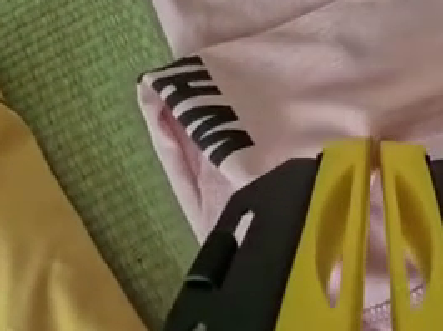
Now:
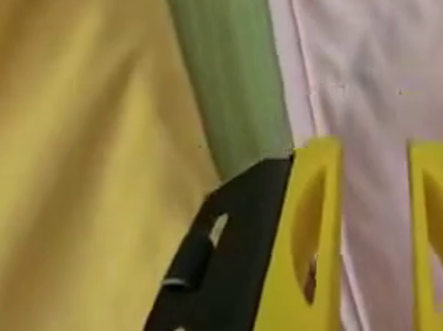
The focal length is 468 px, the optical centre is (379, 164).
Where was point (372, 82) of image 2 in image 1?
hidden
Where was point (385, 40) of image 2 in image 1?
[278, 136]
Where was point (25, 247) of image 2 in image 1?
out of view
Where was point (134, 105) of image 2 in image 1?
[60, 308]
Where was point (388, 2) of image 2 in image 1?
[270, 93]
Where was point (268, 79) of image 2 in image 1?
[182, 222]
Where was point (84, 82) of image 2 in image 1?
[16, 307]
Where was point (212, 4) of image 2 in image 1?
[110, 173]
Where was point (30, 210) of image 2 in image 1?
out of view
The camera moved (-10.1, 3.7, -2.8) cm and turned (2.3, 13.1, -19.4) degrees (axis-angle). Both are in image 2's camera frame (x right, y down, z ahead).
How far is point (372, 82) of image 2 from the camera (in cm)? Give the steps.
Same point in image 1: hidden, so can't triangulate
Depth by eye ≈ 24.4 cm
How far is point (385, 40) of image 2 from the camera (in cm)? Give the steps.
Same point in image 1: (278, 136)
Lens distortion: small
Corrected for the turn = (278, 136) rotated by (-2.3, -13.1, 19.4) degrees = (174, 100)
Parallax in x = 174 - 385 = -211 px
Pixels from centre = 174 - 379 = -205 px
Depth = (focal length × move right - pixels from centre × move ahead) / parallax = (468 × (-10.1) - (-205) × (-2.8)) / (-211) = (-4726.8 - 574) / (-211) = -5300.8 / (-211) = 25.1 cm
